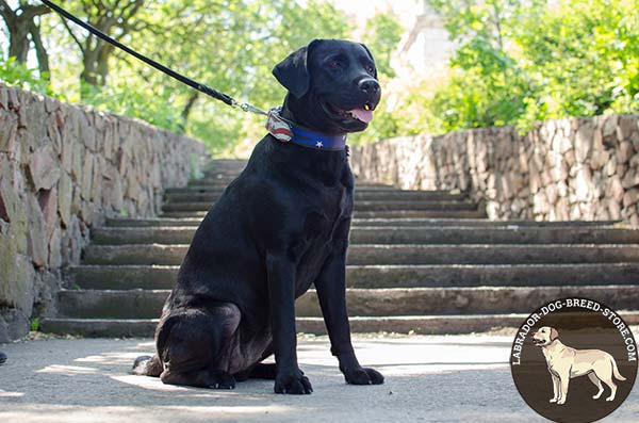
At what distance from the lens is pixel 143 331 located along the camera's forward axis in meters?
7.71

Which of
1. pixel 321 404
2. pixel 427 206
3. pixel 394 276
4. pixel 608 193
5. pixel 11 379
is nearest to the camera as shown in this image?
pixel 321 404

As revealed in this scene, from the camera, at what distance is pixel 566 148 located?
1144cm

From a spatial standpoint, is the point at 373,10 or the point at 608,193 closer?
the point at 608,193

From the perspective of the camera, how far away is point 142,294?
815 centimetres

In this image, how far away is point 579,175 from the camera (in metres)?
11.2

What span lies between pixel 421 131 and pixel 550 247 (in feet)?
28.6

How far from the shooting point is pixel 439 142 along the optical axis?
15.1 m

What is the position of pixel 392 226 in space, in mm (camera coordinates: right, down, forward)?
(783, 160, 10461)

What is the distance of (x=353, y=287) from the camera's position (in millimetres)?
8688

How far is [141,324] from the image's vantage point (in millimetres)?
7727

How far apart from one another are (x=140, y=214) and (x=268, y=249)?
24.1ft

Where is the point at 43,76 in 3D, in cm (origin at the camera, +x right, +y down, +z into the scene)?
(-304, -149, 1073)

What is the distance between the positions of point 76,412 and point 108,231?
5957 mm

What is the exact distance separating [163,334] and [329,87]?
4.37 feet

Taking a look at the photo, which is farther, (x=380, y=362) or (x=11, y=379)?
(x=380, y=362)

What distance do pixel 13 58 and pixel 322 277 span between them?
5820mm

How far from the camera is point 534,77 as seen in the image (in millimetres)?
13555

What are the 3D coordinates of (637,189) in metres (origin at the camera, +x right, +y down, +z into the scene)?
(3.34, -0.23, 10.24)

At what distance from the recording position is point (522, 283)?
885cm

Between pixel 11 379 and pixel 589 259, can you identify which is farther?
pixel 589 259

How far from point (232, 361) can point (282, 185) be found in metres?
0.85

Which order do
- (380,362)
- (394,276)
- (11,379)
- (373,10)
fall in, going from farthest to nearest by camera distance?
1. (373,10)
2. (394,276)
3. (380,362)
4. (11,379)
